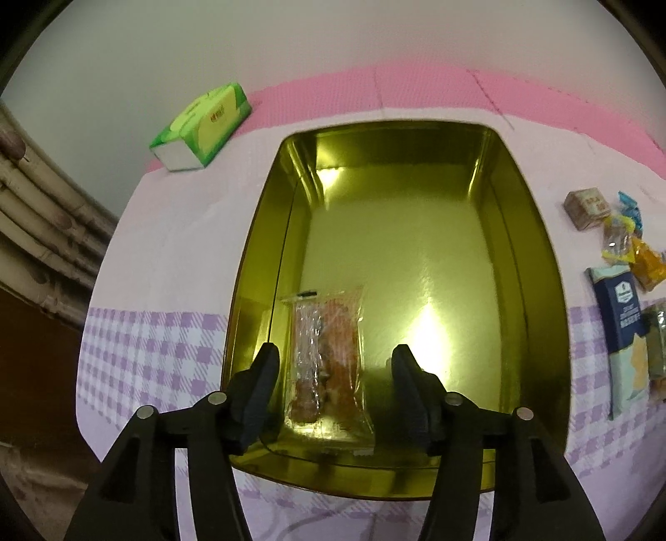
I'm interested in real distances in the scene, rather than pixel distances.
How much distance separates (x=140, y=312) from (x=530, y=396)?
34.3cm

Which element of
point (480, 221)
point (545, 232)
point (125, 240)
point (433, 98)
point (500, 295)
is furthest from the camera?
point (125, 240)

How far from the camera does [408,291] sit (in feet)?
0.542

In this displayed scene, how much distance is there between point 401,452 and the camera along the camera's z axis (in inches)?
4.94

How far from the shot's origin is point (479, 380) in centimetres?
13.3

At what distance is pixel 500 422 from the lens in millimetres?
64

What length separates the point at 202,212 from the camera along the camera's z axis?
243 millimetres

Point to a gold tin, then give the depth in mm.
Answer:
(537,266), 123 mm

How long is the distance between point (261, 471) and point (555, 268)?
0.187 m

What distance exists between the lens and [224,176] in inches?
10.31

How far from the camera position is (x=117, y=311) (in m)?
0.225

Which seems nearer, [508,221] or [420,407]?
[420,407]

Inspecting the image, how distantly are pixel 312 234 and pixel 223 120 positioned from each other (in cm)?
24.3

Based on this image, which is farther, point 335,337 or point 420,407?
point 335,337

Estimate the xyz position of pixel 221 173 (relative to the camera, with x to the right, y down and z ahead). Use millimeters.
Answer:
(-135, -130, 267)

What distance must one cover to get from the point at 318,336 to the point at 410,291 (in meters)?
0.068

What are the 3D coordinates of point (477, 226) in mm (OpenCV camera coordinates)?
(109, -43, 172)

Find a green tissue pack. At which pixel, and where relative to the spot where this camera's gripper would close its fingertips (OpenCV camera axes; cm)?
(204, 125), offset (-16.6, -23.6, 12.4)

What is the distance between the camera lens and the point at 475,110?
22.6 cm
